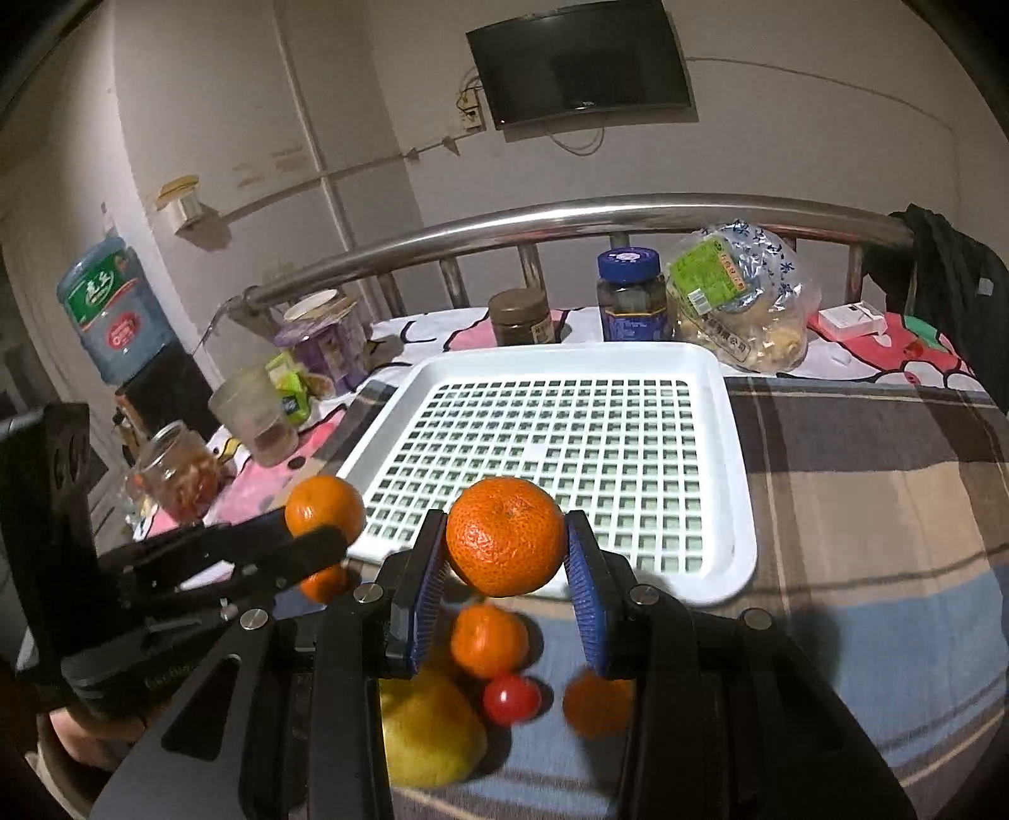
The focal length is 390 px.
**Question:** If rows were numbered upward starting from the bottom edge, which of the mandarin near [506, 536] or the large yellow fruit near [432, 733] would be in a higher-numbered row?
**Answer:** the mandarin

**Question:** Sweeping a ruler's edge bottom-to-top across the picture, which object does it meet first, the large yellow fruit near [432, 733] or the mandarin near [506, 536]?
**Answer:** the large yellow fruit

